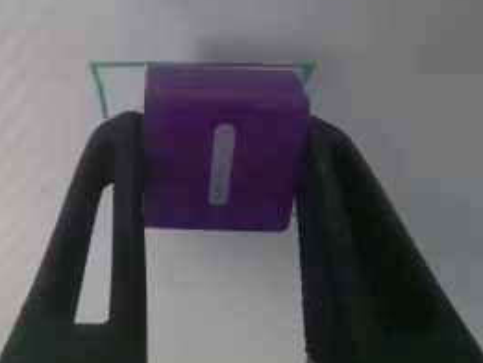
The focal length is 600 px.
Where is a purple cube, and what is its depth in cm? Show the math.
Pixel: (224, 112)
Endpoints: (222, 228), (228, 69)
Apparent size = √((228 - 222)² + (228 - 69)²) = 159 px
Physical size ≈ 3.2 cm
Depth = focal length · physical size / apparent size = 600 · 3.2 / 159 = 12.1 cm
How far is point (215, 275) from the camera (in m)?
0.179
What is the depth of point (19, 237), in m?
0.172
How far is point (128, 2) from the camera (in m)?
0.137
